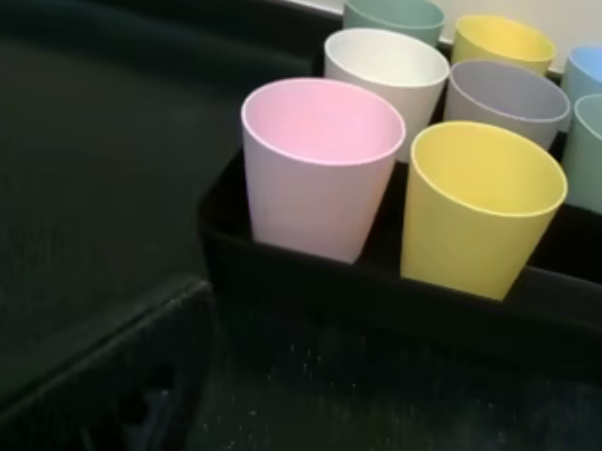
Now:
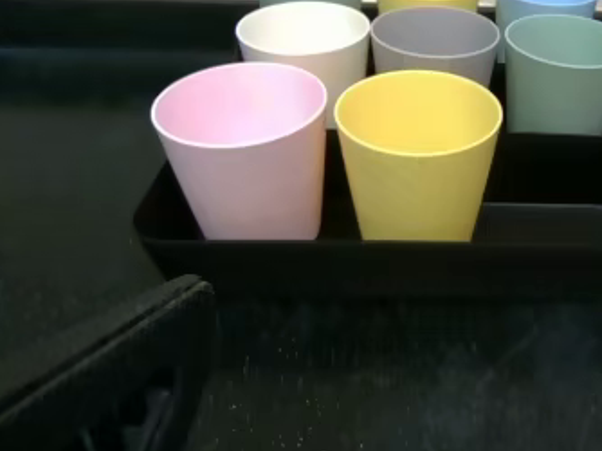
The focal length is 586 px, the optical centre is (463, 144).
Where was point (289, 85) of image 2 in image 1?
[371, 113]
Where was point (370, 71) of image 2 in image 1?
[439, 112]
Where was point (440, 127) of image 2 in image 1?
[501, 185]
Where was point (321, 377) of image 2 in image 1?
[341, 403]
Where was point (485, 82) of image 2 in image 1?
[550, 150]
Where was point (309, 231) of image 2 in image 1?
[350, 255]
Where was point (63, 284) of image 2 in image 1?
[111, 250]
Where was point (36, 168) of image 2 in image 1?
[102, 129]
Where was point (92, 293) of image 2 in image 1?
[137, 265]
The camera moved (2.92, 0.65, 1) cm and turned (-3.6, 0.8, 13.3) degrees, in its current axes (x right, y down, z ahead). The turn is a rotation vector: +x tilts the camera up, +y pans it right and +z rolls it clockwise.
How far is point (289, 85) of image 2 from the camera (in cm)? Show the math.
Match in image 1: (371, 113)
Lens distortion: small
Without the rotation = (371, 113) rotated by (3.6, -0.8, -13.3) degrees = (353, 99)
Shift in x = 353 − 289 = 64 px
Pixels from centre = 353 − 463 = -110 px
Depth = (focal length × move right − pixels from centre × move ahead) / shift = (586 × 2.92 − (-110) × 1) / 64 = (1711.12 − (-110)) / 64 = 1821.12 / 64 = 28.5 cm
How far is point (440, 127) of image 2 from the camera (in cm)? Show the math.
Match in image 1: (501, 185)
Lens distortion: small
Without the rotation = (501, 185) rotated by (3.6, -0.8, -13.3) degrees = (497, 140)
Shift in x = 497 − 440 = 57 px
Pixels from centre = 497 − 463 = 34 px
Depth = (focal length × move right − pixels from centre × move ahead) / shift = (586 × 2.92 − 34 × 1) / 57 = (1711.12 − 34) / 57 = 1677.12 / 57 = 29.4 cm
